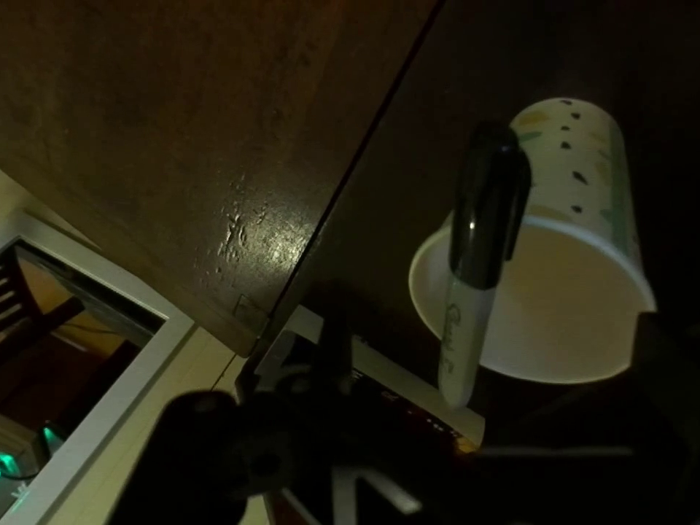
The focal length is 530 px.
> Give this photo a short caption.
Dim tabletop scene from a gripper camera
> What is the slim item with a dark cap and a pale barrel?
It is a marker pen with its cap on.
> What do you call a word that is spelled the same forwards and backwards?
It is called a palindrome.
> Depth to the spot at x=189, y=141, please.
38.9 cm
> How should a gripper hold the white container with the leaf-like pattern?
Grip it gently around the sides, since squeezing hard could crush its thin wall.
